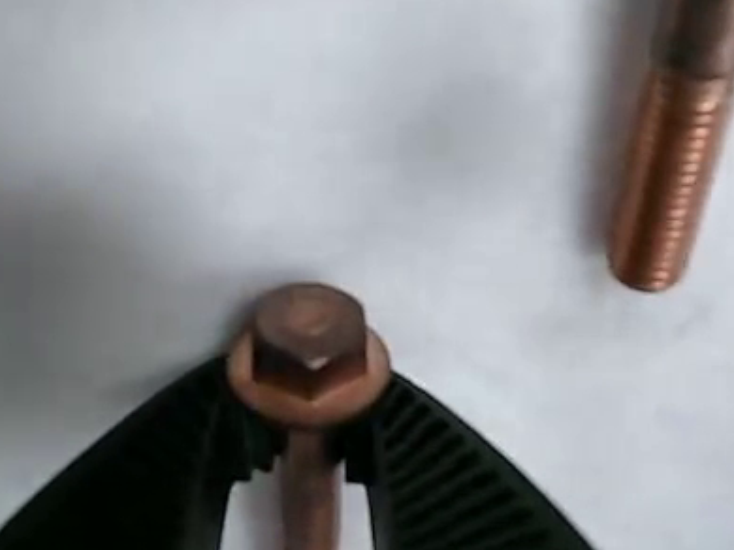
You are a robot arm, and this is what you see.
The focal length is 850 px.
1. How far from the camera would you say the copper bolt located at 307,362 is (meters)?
That's 0.111 m.
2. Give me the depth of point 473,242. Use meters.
Its depth is about 0.120 m.
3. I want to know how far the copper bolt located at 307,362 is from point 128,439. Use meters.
They're about 0.025 m apart.
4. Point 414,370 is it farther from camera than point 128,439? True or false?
True.
